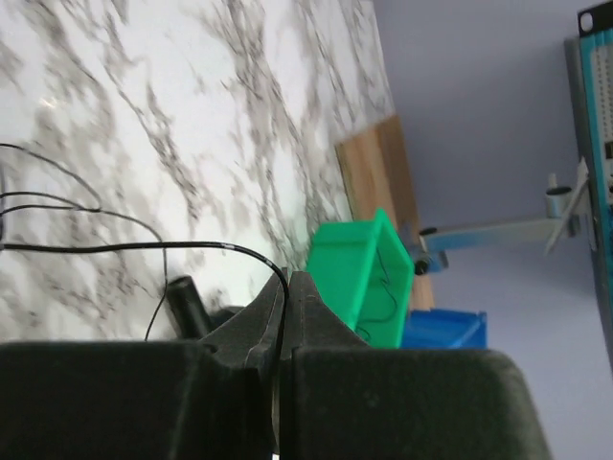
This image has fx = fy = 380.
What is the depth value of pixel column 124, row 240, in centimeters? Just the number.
24.4
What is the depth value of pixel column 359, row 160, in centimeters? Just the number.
50.6
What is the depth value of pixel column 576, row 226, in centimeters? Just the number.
42.1
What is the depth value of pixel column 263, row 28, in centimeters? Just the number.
37.1
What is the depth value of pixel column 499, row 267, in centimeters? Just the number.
70.2
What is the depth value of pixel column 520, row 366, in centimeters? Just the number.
76.7
